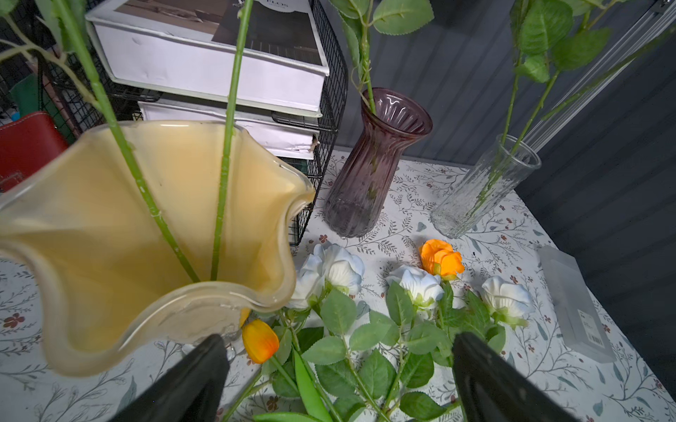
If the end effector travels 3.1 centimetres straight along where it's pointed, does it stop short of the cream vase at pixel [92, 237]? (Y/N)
Y
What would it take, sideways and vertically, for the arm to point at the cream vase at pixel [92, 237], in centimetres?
left 13.8, up 1.5
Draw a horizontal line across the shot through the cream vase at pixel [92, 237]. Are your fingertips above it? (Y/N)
N
